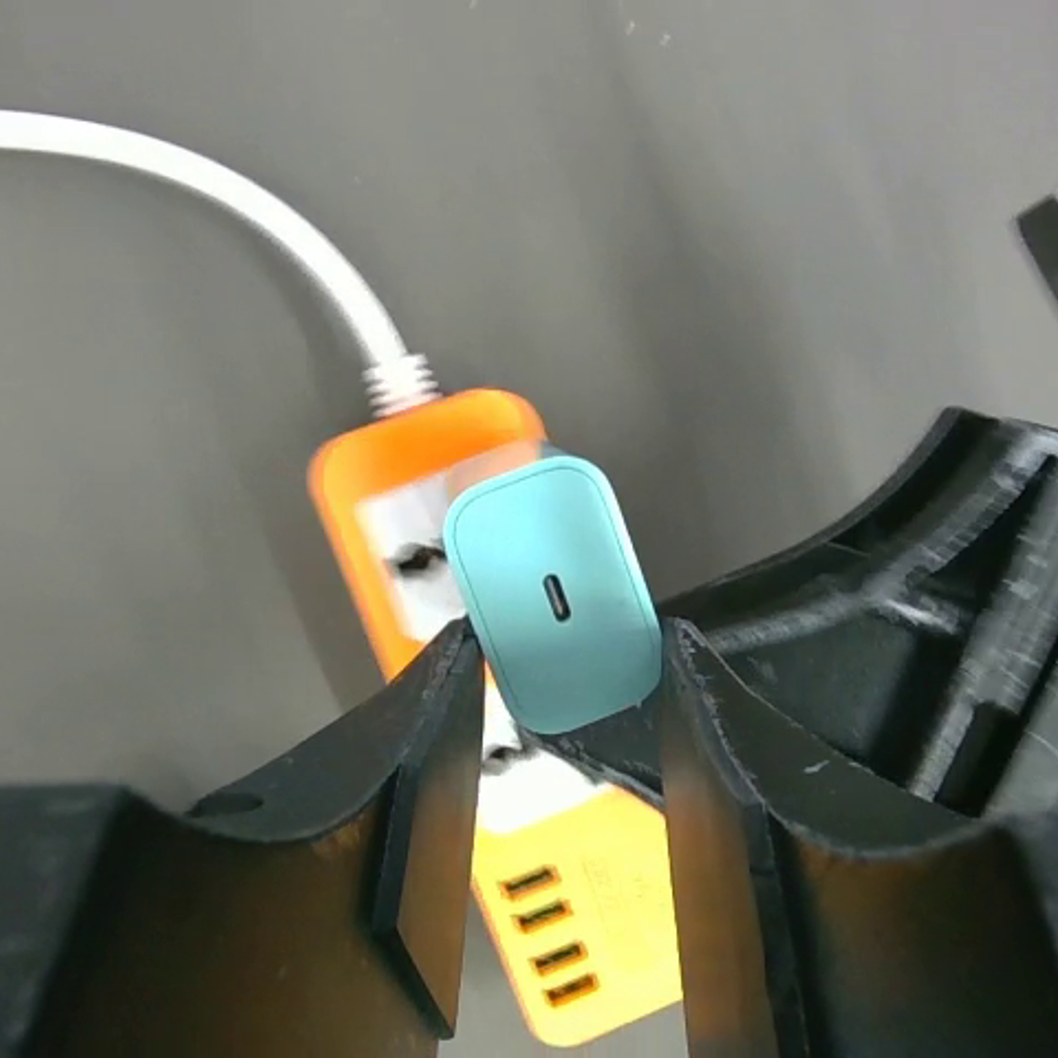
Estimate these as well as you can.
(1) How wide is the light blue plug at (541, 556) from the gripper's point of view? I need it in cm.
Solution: 2.8 cm.
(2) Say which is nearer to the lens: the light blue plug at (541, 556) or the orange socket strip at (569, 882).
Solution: The light blue plug.
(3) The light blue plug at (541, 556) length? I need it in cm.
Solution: 4.2 cm.
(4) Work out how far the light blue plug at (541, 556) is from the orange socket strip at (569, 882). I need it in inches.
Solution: 4.0 in.
